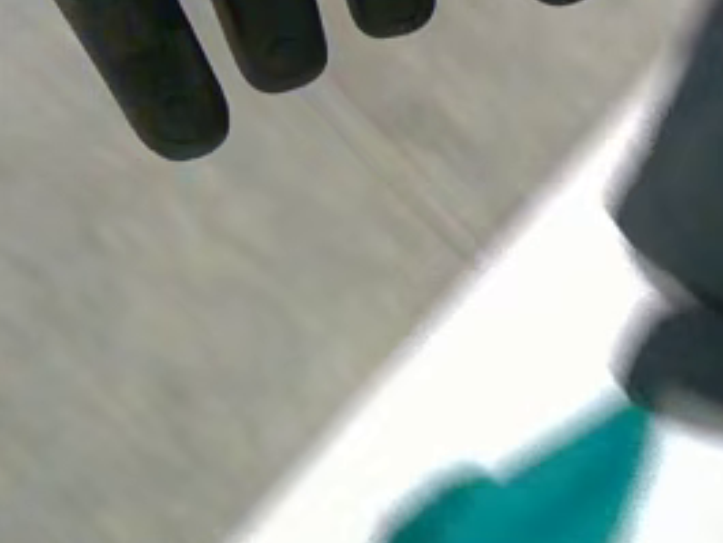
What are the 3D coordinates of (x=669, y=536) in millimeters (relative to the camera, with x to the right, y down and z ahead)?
(108, 93, 362)

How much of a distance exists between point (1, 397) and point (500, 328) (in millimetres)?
307

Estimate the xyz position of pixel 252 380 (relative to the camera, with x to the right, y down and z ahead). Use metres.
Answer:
(-0.070, 0.073, 0.734)

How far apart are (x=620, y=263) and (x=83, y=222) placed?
0.34 meters

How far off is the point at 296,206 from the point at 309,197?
0.01 metres

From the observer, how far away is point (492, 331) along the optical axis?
2.129ft

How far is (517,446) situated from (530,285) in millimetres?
169

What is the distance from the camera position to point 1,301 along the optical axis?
0.70m

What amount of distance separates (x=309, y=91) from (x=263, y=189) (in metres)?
0.07

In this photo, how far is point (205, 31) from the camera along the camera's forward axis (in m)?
0.71

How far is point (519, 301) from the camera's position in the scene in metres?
0.65

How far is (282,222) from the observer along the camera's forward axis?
0.73 m

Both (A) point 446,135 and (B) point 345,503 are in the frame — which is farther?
(A) point 446,135

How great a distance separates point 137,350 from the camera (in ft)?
2.35

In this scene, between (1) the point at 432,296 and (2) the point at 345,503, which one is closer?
(2) the point at 345,503

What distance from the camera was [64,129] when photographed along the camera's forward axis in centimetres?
69.7

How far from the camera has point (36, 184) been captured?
69.5cm

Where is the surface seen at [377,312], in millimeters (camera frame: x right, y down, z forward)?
(13, 29, 751)

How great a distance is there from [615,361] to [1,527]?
417mm

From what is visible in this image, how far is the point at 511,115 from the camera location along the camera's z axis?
0.77m
